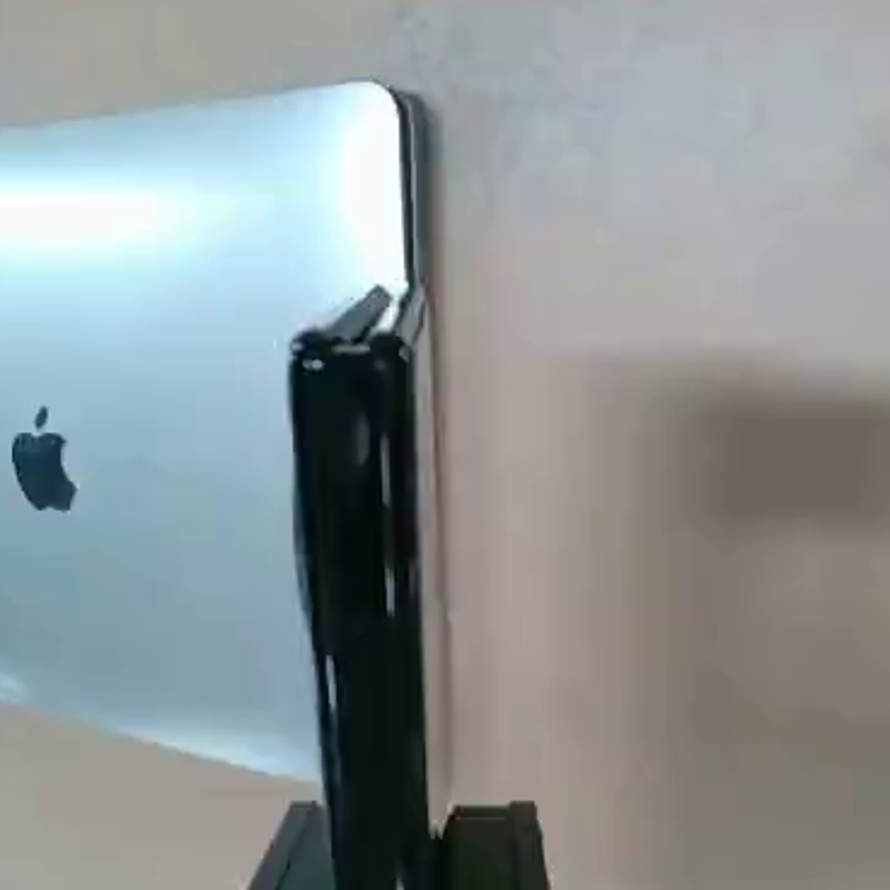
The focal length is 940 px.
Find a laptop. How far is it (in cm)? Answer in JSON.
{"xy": [35, 325], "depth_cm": 31.3}
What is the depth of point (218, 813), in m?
0.352
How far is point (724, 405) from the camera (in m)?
0.231
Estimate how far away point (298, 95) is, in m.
0.249
